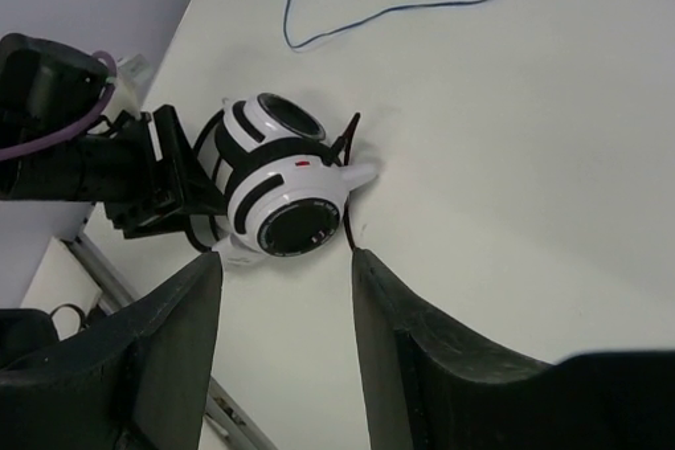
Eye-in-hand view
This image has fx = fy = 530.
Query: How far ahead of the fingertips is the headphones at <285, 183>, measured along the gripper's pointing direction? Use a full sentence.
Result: Depth-wise, along the approach, the headphones at <285, 183> lies in front of the fingers by 6.6 inches.
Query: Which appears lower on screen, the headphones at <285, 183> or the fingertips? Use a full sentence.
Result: In the shot, the fingertips appear lower than the headphones at <285, 183>.
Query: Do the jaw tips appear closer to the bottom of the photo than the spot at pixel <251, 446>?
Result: No.
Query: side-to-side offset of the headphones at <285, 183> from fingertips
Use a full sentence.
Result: The arm's lateral step to align the jaws with the headphones at <285, 183> is 0.3 inches left.
